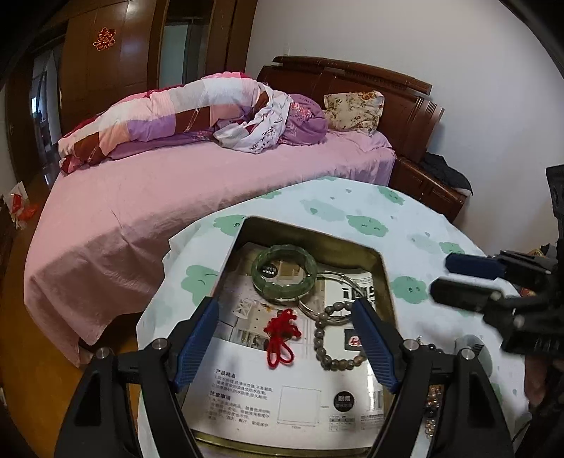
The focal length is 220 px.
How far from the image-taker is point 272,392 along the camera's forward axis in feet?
0.434

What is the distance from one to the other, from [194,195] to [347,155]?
0.787 meters

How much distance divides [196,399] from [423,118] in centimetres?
163.8

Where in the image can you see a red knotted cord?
[280, 335]

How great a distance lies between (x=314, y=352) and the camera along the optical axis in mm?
164

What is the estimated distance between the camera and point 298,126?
93.3cm

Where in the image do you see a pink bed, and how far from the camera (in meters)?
(159,197), 0.523 meters

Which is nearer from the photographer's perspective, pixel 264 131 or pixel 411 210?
pixel 411 210

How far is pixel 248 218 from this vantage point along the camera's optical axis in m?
0.203

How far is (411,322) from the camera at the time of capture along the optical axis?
200mm

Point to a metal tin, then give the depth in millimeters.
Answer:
[308, 234], 213 millimeters

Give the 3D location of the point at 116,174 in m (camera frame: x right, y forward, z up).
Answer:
(-0.618, 0.590, 0.252)

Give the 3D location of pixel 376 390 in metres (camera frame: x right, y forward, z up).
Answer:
(0.079, 0.141, -0.126)

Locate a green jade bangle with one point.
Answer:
(284, 270)

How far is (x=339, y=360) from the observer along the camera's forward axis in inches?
6.28

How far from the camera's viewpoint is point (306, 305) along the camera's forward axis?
0.199 metres

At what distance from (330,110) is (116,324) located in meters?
1.735

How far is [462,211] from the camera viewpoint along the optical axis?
120.7cm

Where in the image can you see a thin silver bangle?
[345,279]

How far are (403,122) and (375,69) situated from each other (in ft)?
1.710

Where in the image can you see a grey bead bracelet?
(326,340)

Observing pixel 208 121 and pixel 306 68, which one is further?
pixel 306 68

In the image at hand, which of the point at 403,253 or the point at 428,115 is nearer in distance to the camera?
the point at 403,253
